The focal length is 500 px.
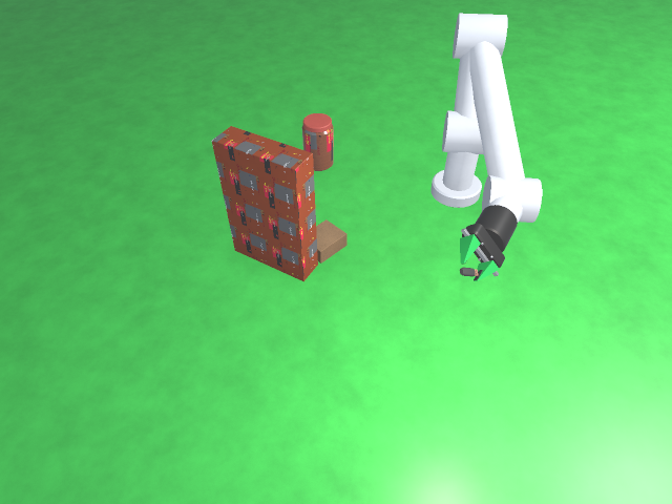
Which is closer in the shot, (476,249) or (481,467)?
(481,467)

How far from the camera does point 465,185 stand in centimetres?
122.8

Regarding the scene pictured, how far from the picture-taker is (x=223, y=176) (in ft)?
3.25

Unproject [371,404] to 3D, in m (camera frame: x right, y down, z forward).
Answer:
(0.061, 0.267, 0.879)

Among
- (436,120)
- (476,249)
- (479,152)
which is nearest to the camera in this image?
(476,249)

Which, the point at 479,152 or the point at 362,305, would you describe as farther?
the point at 479,152

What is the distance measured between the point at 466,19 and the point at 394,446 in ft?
2.88

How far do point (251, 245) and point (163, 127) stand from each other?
2.158 ft

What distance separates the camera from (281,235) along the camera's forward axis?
1013mm

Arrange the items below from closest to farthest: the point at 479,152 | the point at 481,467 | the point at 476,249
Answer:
the point at 481,467
the point at 476,249
the point at 479,152

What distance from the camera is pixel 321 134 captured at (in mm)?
1273

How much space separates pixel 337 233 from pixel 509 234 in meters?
0.36

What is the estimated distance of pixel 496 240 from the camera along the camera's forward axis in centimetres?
98.2

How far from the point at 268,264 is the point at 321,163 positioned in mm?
364

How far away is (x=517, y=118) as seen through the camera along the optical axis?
5.050 ft

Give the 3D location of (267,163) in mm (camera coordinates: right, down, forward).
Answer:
(-124, -159, 896)

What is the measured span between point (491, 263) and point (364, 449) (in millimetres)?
420

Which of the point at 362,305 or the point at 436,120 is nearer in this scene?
the point at 362,305

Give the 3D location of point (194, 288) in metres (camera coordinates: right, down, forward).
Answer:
(-0.303, 0.078, 1.069)

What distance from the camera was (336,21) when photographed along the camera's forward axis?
6.840 ft

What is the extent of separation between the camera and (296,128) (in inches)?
59.43

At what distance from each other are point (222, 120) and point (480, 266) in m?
0.95

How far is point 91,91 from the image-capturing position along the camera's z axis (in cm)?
168.4
